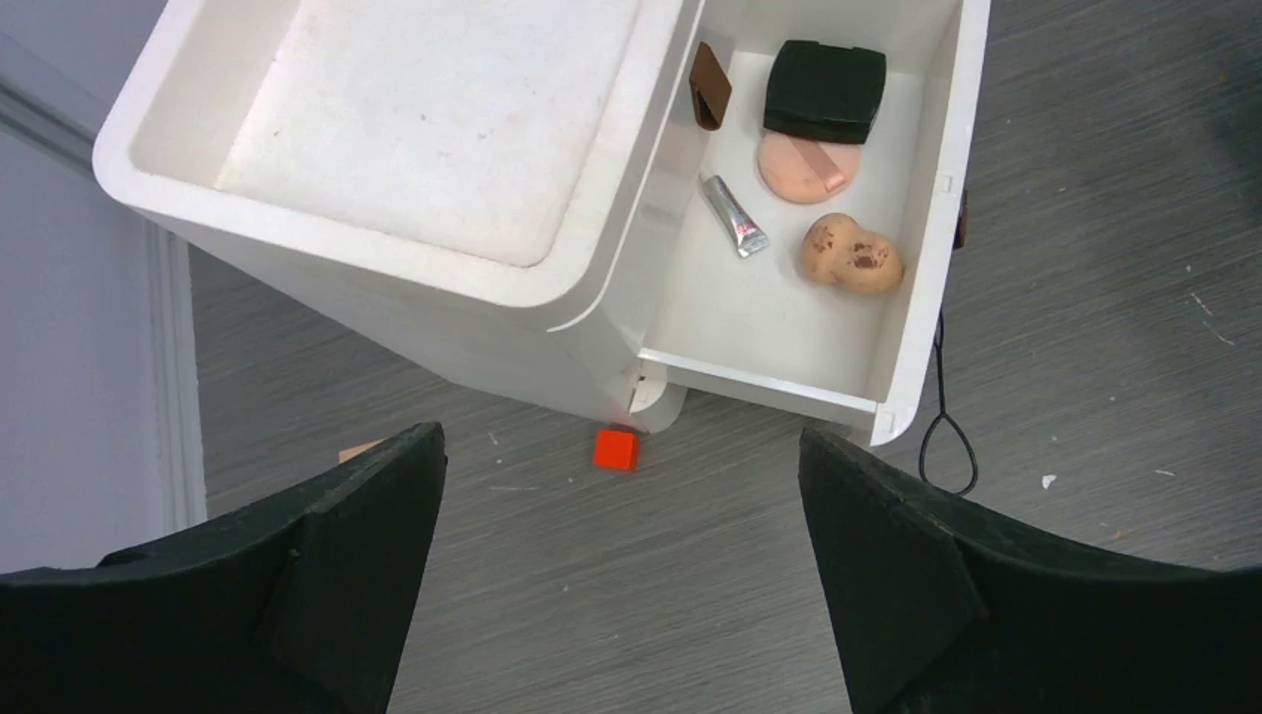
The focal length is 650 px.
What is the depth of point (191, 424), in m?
0.528
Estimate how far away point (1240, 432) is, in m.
0.384
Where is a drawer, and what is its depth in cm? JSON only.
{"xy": [786, 342], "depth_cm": 36.8}
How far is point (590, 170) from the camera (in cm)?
23.3
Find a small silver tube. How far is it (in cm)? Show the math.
Location: (747, 234)
Edges: (713, 176), (756, 251)
Size in the image = sqrt((756 - 713)^2 + (251 - 176)^2) = 86 px
Physical size: about 5.3 cm
Distance = focal length * physical size / size in the image = 650 * 5.3 / 86 = 40.1 cm
